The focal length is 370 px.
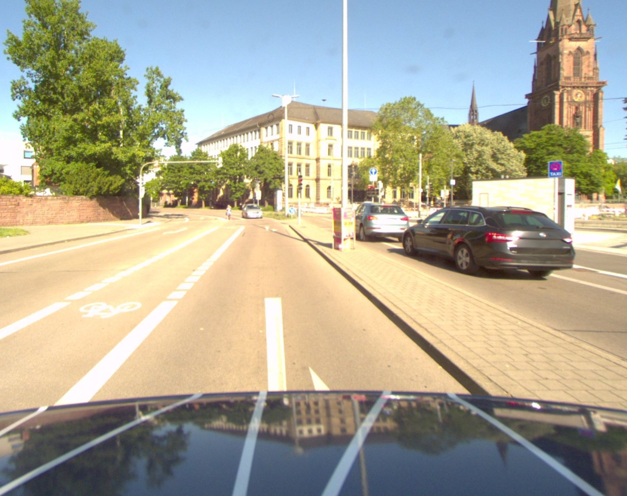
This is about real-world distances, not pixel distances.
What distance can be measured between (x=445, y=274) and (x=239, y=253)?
6.54 meters

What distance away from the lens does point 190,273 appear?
8.85 meters

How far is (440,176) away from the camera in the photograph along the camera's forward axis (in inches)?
2500

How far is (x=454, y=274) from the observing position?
9.11 m

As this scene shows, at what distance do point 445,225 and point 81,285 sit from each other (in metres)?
8.46

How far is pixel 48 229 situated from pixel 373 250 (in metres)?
21.3

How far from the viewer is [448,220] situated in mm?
9272

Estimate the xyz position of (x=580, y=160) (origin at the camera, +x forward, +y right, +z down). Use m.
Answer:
(81.98, 53.98, -18.41)

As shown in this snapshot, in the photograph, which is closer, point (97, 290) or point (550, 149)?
point (97, 290)

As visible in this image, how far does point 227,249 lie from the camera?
13524 mm

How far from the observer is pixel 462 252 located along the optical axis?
27.3ft

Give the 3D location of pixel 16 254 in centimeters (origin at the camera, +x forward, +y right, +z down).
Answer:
(1231, -1105, 30)

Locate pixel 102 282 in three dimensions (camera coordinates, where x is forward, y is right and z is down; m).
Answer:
(7.83, -4.79, 0.80)

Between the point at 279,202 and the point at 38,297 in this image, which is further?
the point at 279,202

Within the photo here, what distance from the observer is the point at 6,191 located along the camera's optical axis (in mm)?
22177

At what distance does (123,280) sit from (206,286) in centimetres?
220

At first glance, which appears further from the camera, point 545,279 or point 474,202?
point 474,202

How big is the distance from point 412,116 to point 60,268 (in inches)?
2543

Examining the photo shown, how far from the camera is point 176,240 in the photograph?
16.6 metres

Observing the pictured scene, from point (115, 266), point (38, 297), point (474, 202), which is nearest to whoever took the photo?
point (38, 297)

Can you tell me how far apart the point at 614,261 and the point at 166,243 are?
51.2 ft

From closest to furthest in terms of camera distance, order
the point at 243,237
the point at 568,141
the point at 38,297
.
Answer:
the point at 38,297 → the point at 243,237 → the point at 568,141

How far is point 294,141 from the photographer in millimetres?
75895
